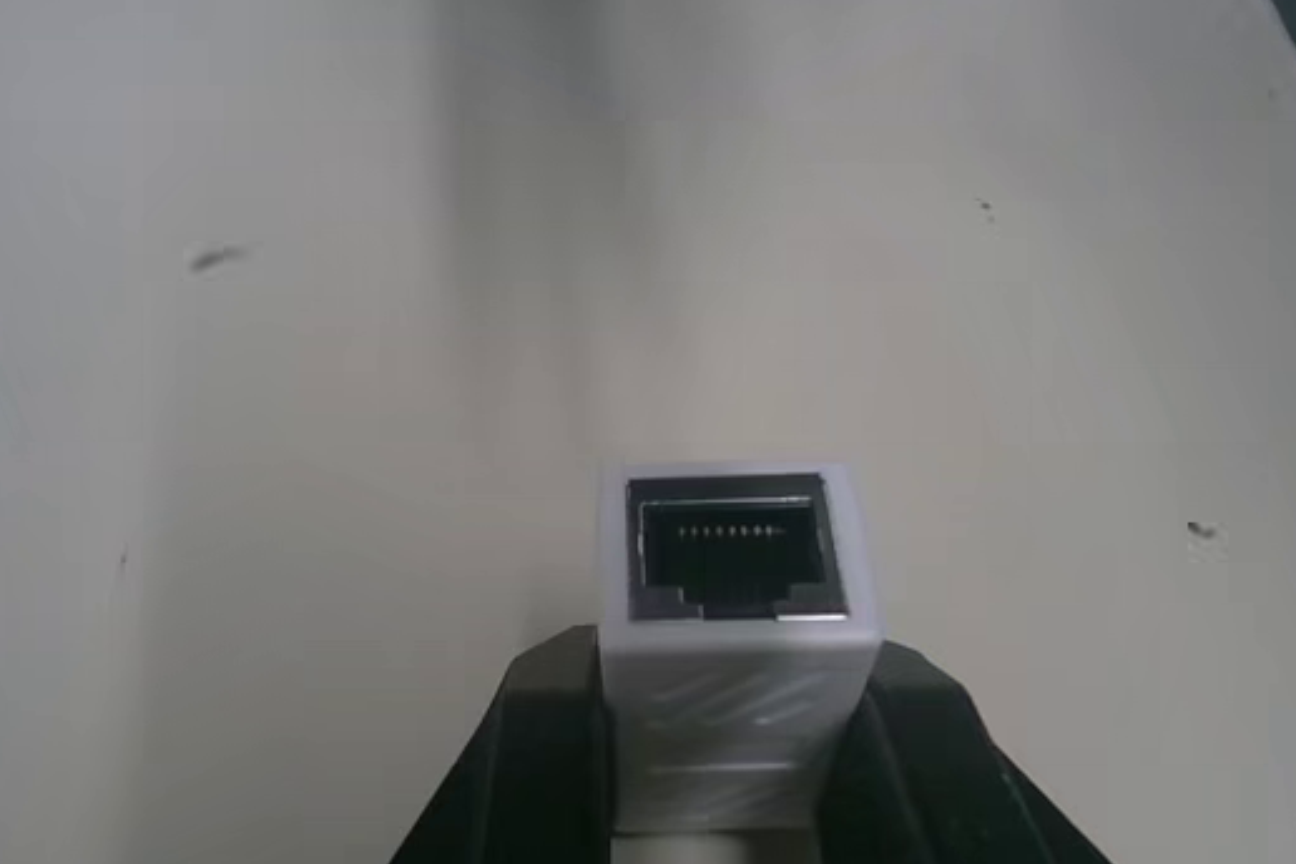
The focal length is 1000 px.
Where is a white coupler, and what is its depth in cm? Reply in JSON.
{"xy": [729, 611], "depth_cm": 7.5}
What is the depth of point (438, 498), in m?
0.112
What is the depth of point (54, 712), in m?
0.099
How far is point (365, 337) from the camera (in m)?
0.122
